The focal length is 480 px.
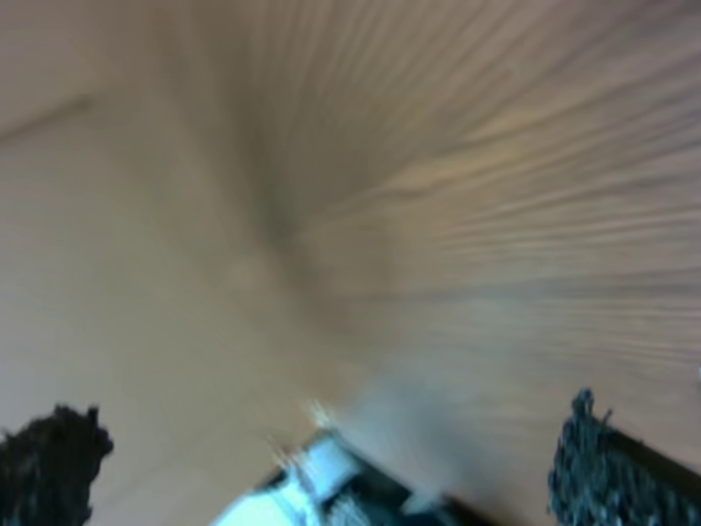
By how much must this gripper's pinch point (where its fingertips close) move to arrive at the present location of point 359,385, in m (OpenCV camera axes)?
(0.014, 0.109, 0.463)

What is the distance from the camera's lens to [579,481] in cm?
9.0

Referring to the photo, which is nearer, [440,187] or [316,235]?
[440,187]

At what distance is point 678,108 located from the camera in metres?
0.134

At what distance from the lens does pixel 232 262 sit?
69.9 centimetres

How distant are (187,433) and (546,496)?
689mm

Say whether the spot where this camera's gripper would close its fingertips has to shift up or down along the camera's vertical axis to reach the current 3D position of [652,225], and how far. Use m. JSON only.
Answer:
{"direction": "up", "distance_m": 0.047}

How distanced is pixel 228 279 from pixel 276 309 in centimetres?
19.5

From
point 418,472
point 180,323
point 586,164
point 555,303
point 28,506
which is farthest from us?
point 180,323

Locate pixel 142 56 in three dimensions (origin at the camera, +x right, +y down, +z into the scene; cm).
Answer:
(-21.3, -21.1, 47.3)

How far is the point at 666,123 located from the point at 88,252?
2.859ft

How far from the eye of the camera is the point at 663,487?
0.225ft

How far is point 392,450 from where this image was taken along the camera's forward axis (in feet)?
2.056

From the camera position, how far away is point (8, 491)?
0.066 meters

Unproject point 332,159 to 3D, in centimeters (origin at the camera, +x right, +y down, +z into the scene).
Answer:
(-1.2, -6.5, 29.8)

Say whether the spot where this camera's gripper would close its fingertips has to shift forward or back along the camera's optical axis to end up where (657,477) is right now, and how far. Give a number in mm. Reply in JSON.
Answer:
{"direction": "back", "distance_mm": 25}

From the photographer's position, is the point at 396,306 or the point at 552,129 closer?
the point at 552,129

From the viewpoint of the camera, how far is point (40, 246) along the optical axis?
2.561 feet

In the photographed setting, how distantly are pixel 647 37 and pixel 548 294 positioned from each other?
0.117m

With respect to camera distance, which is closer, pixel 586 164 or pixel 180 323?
pixel 586 164

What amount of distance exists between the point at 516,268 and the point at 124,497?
2.777 feet

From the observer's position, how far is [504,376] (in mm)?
291

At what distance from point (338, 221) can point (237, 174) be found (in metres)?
0.162

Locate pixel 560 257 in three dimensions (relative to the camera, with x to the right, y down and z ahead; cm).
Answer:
(8.7, -0.2, 20.0)

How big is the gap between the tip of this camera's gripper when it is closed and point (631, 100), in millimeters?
129

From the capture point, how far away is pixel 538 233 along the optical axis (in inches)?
7.92

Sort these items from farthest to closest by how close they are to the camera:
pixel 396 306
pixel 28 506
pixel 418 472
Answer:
pixel 418 472
pixel 396 306
pixel 28 506
